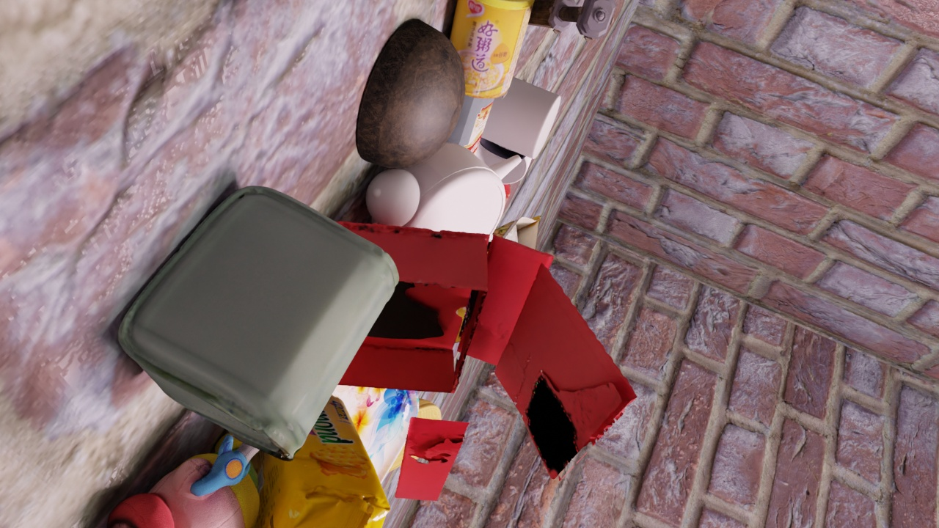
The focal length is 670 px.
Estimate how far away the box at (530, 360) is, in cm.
60.4
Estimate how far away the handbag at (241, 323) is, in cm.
37.7
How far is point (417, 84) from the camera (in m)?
0.522
